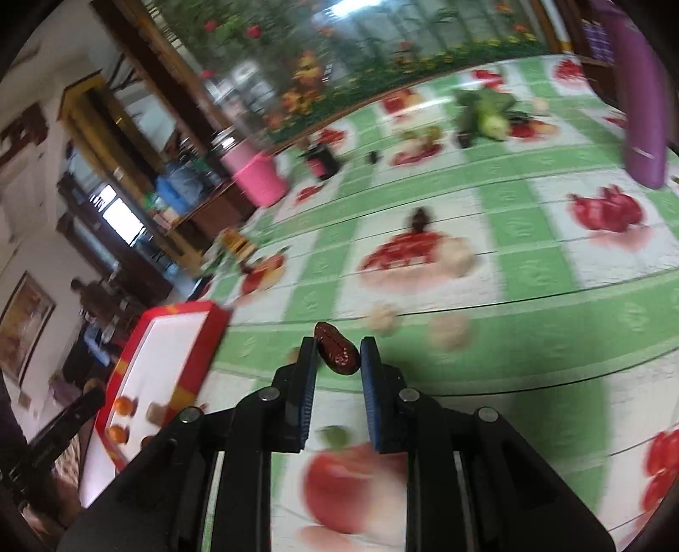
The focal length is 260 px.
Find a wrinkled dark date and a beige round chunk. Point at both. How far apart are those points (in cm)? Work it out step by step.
Wrinkled dark date: at (338, 351), depth: about 12.3 cm
Beige round chunk: at (449, 328), depth: about 15.5 cm
Offset in the image plane: about 7.1 cm
Depth offset = 15.5 - 12.3 = 3.2 cm
Total distance = sqrt(offset in the image plane^2 + depth offset^2) = sqrt(7.1^2 + 3.2^2) = 7.8 cm
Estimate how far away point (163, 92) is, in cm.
102.0
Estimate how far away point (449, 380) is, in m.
0.132
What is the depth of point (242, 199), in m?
1.443
